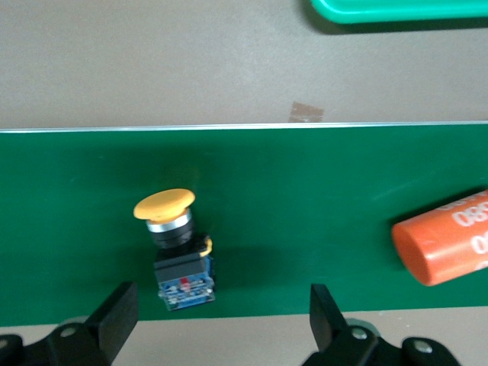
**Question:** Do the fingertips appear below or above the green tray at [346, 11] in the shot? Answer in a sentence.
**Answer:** The fingertips appear below the green tray at [346, 11] in the shot.

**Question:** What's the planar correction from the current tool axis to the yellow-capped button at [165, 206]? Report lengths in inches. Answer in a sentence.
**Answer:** It's 1.6 inches left and 1.7 inches up in the gripper's frame.

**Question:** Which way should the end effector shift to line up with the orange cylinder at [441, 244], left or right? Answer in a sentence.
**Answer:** With respect to the fingers, the orange cylinder at [441, 244] is located on the right.

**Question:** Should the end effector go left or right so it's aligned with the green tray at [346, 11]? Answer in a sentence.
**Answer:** In this image, the green tray at [346, 11] sits on the gripper's right.

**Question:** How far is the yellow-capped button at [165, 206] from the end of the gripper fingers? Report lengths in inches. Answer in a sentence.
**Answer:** The separation between the fingertips and the yellow-capped button at [165, 206] measures 2.6 inches.

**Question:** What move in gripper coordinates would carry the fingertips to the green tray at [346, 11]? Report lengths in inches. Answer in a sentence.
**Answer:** The gripper should go 3.5 inches right, 7.2 inches up and 3.1 inches forward.

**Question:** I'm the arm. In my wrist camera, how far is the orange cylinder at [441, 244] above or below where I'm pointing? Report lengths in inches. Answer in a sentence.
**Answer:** In the eye-in-hand camera, the up/down gap between the gripper's aim and the orange cylinder at [441, 244] is 0.7 inches up.

